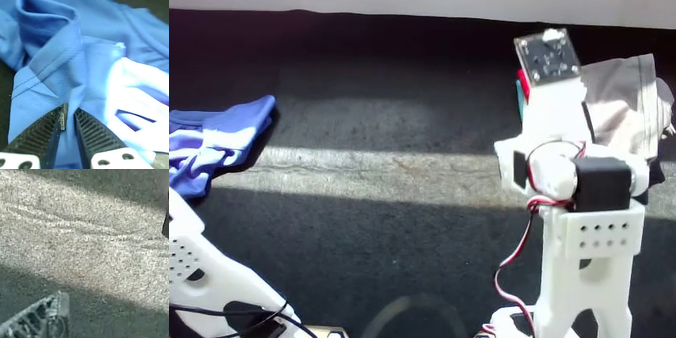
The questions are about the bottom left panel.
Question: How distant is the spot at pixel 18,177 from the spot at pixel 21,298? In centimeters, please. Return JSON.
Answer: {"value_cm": 10.2}

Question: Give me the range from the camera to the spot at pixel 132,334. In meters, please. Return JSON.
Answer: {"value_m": 0.310}

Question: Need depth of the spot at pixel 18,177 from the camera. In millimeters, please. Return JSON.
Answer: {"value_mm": 320}

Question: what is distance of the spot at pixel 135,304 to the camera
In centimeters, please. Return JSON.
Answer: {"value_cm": 31.3}

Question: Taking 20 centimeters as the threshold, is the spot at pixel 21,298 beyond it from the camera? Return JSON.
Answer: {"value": true}

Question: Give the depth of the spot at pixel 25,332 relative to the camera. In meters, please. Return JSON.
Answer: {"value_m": 0.113}

